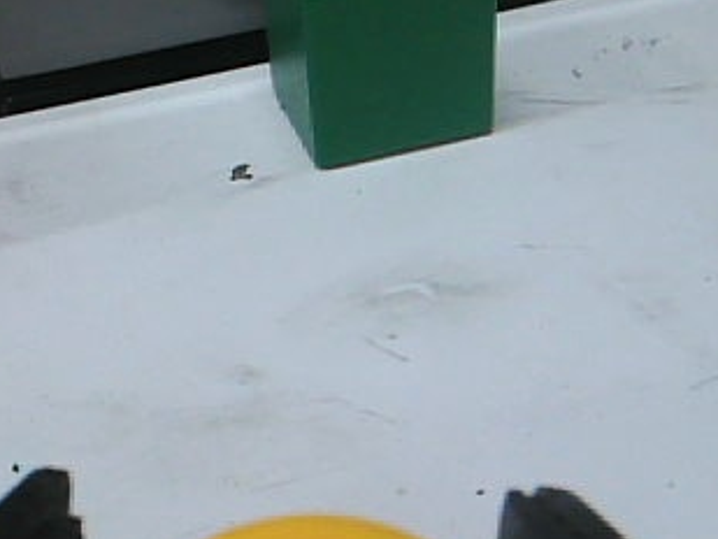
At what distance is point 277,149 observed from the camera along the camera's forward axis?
30.2 cm

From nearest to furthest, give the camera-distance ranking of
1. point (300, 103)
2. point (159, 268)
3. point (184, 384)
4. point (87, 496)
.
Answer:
point (87, 496)
point (184, 384)
point (159, 268)
point (300, 103)

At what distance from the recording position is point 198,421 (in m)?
0.219

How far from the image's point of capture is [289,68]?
29.8cm

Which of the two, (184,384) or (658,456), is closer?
(658,456)

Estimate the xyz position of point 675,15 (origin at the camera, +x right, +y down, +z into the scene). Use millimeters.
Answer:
(95, -77, 352)

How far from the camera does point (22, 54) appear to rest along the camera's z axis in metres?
0.327

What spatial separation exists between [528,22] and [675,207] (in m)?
0.105

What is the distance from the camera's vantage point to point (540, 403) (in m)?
0.219

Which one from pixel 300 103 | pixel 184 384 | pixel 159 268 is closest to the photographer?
pixel 184 384

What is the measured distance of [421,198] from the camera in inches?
11.02

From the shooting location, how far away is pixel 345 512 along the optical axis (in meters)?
0.198

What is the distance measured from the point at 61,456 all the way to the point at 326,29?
119 mm

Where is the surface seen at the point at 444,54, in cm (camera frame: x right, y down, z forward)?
(2.1, -5.3, 28.3)

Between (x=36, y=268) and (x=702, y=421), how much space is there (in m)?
0.151

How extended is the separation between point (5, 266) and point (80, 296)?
24mm

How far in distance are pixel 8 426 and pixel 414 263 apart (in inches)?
3.74

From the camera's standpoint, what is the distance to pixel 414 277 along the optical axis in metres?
0.254

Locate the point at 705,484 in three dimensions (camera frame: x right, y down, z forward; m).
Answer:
(0.060, 0.037, 0.200)

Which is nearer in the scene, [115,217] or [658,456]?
[658,456]

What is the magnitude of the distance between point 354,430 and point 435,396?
18 millimetres

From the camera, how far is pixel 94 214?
0.282 metres

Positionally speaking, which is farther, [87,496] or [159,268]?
[159,268]
